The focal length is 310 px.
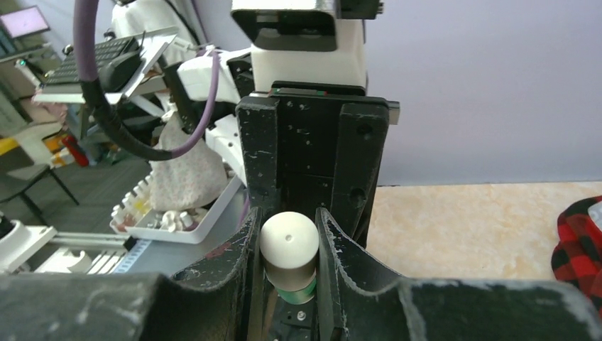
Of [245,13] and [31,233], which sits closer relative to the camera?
[245,13]

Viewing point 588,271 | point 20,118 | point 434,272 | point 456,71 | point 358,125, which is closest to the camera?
point 358,125

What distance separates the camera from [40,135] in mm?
3435

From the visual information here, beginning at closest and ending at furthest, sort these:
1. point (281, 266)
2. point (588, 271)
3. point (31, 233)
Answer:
point (281, 266)
point (588, 271)
point (31, 233)

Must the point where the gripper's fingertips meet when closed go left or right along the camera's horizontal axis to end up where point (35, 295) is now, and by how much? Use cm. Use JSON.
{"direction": "left", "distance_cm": 2.4}

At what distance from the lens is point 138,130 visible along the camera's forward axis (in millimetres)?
1993

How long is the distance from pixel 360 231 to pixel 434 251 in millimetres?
411

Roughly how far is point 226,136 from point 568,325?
474mm

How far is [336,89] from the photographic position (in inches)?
6.18

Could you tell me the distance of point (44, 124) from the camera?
11.405 feet

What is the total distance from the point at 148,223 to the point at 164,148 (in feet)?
0.68

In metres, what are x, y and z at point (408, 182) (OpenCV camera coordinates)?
(0.259, 0.023, 0.740)

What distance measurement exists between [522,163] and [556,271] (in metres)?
0.29

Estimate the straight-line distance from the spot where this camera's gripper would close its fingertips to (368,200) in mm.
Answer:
46

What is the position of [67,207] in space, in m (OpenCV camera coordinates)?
(-2.055, 0.302, 2.664)

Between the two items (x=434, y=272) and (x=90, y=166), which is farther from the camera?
(x=90, y=166)

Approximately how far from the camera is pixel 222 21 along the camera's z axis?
62.6 centimetres

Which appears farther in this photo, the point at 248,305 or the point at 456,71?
the point at 456,71

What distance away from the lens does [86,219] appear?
2.40m

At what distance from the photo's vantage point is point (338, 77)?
15.5 cm

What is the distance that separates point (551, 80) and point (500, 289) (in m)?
0.68

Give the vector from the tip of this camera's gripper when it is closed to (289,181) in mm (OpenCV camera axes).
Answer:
(-3, -15, 32)

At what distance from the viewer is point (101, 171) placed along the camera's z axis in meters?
3.12

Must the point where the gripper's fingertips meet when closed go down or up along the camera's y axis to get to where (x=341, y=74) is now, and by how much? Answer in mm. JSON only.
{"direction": "up", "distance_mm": 70}

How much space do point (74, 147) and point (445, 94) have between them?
3.81 meters

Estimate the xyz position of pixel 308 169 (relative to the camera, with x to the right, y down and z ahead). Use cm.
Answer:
(0.4, -0.2, 17.4)

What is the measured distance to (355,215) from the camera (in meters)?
0.15
